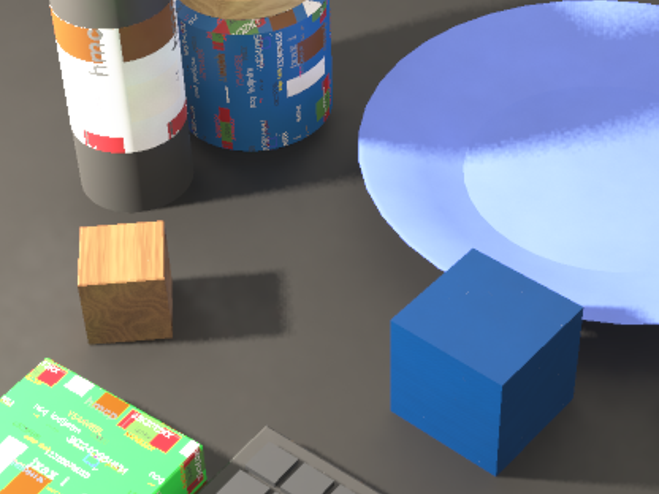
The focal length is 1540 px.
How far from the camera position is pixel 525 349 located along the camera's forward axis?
0.64m

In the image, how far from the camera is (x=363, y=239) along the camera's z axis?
30.49 inches

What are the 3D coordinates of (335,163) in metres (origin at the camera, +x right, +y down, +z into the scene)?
(0.003, -0.044, 0.818)

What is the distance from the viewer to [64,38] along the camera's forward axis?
28.78 inches

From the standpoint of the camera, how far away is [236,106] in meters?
0.80

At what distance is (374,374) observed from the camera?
0.71m

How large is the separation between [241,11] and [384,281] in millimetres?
151

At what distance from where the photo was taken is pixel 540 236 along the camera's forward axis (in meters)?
0.77

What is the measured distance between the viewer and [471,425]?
25.77 inches

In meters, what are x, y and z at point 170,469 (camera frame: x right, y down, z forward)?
(-0.065, 0.091, 0.634)

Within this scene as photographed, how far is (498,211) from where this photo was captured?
78.1 centimetres

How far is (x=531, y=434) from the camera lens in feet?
2.21

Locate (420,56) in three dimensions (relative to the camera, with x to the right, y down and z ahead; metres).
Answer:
(0.050, -0.105, 0.848)

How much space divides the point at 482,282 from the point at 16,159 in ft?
0.96
